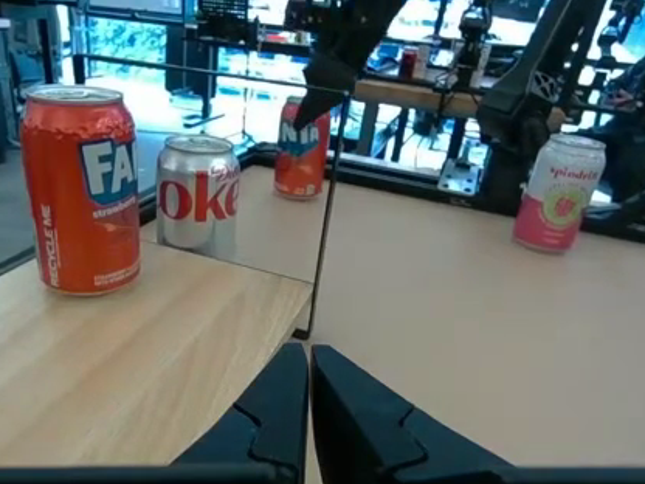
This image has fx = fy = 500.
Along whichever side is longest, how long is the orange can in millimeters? Around 127 millimetres.
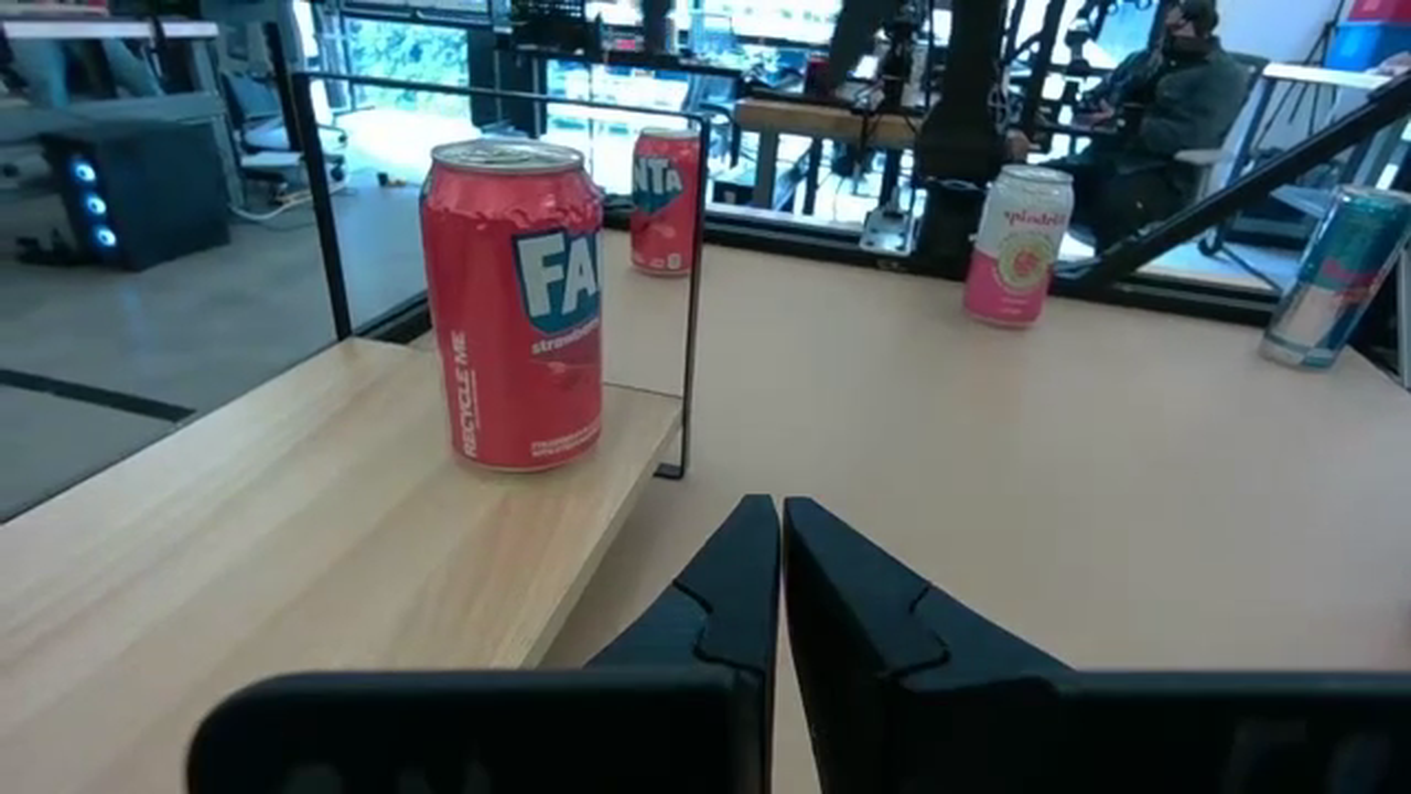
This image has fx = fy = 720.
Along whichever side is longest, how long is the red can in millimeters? Around 128 millimetres.
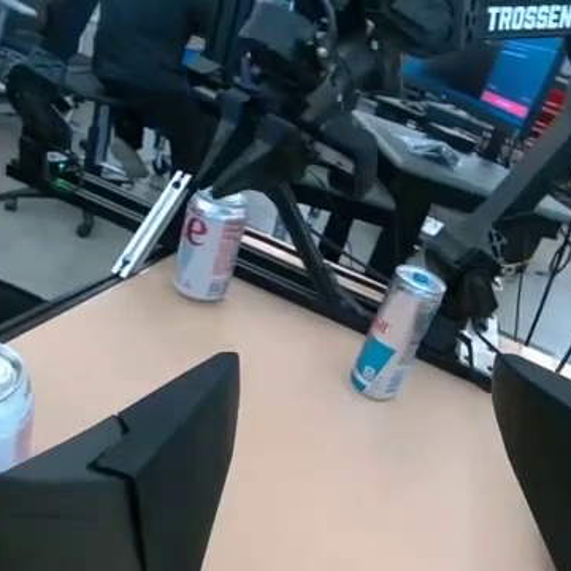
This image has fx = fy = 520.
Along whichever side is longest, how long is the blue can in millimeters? Around 148 millimetres.
